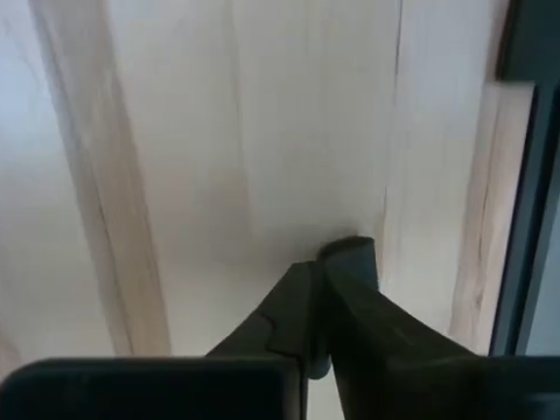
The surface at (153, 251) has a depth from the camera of 108mm.
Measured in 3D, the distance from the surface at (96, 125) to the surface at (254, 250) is 56mm.
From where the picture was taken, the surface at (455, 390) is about 39mm away.
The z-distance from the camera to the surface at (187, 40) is 94mm.
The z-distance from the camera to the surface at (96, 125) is 94mm.
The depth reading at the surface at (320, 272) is 102mm.
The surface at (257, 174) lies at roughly 110mm from the camera.
